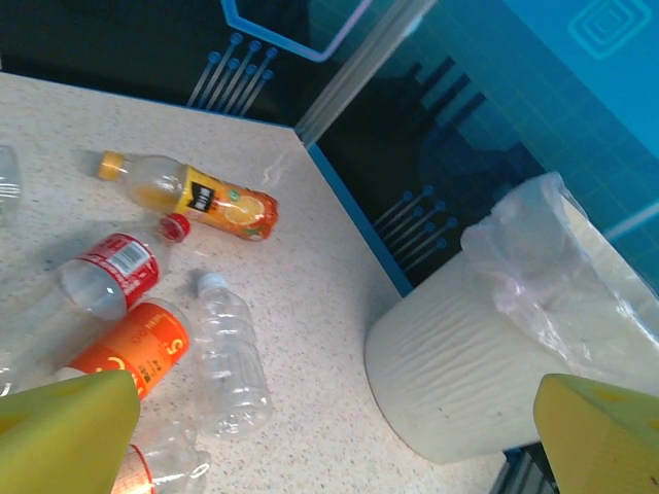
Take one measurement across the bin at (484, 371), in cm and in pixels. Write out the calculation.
Physical size ≈ 37.2 cm
Edge pixels: (403, 440), (625, 260)
Size in pixels = sqrt((625 - 403)^2 + (440 - 260)^2) = 286 px
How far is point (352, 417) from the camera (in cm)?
47.0
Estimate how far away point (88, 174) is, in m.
0.44
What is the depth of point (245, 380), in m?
0.35
